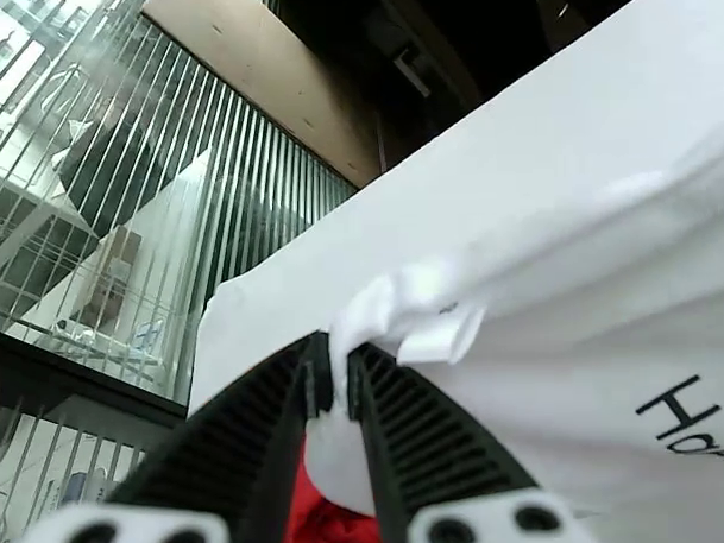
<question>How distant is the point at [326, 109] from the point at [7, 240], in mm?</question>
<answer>about 988 mm</answer>
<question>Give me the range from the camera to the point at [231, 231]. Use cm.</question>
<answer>about 100.1 cm</answer>
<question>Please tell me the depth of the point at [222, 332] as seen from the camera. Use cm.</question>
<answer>about 71.3 cm</answer>
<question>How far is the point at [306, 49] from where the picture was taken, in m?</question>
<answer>about 1.654 m</answer>
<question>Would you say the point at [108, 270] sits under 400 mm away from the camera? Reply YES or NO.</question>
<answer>NO</answer>
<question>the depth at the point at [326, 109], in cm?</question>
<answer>about 151.7 cm</answer>
